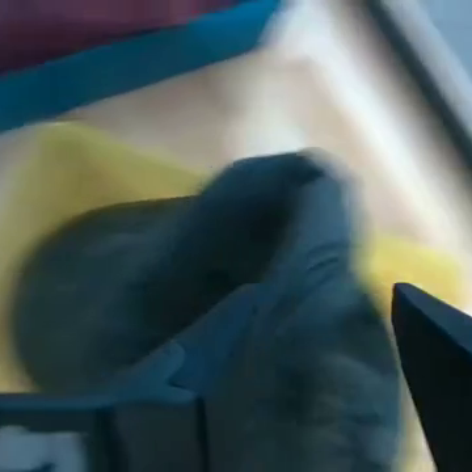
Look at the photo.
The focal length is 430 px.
Q: my fingertips and the blue bin @ [21, 97]: how far apart in cm? Digits only.
A: 25.4
